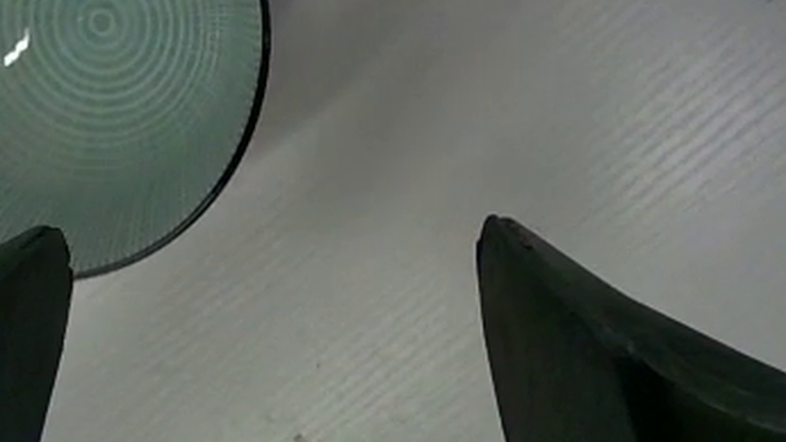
Question: Guess how far the teal bowl at (17, 7) is from the lens. Roughly is fine.
Answer: 9 inches

Question: Q: lateral offset of the teal bowl at (17, 7) from the end effector's fingertips. Roughly is fine.
Answer: Left 3 inches

